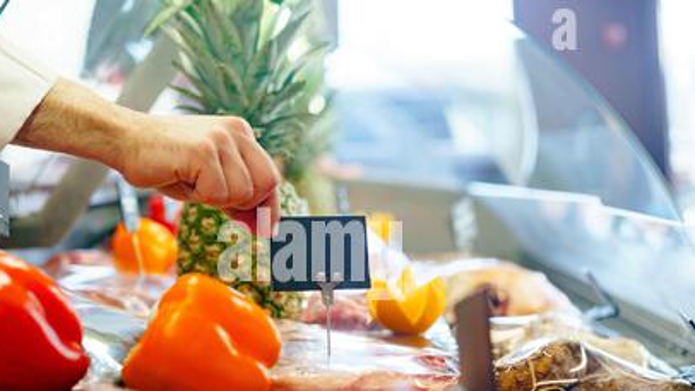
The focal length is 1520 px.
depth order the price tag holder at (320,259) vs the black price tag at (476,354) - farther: the price tag holder
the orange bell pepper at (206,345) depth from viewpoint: 1.006m
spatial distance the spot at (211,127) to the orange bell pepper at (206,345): 0.181m
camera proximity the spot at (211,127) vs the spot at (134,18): the spot at (211,127)
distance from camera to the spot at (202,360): 0.999m
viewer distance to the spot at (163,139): 1.099m
